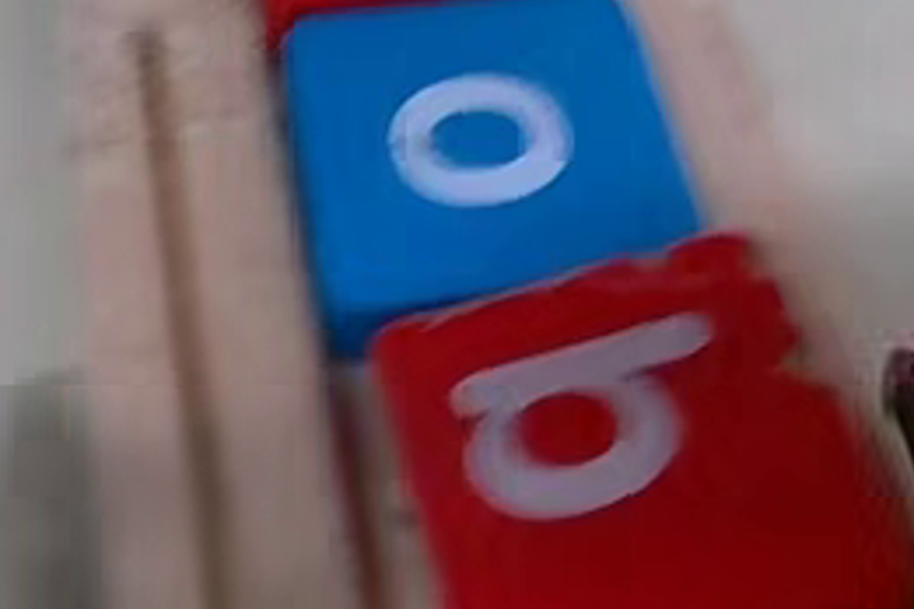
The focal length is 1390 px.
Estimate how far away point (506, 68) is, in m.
0.117
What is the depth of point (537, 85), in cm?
11.6
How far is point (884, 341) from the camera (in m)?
0.113
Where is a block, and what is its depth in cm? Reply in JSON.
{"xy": [485, 152], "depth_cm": 11.2}
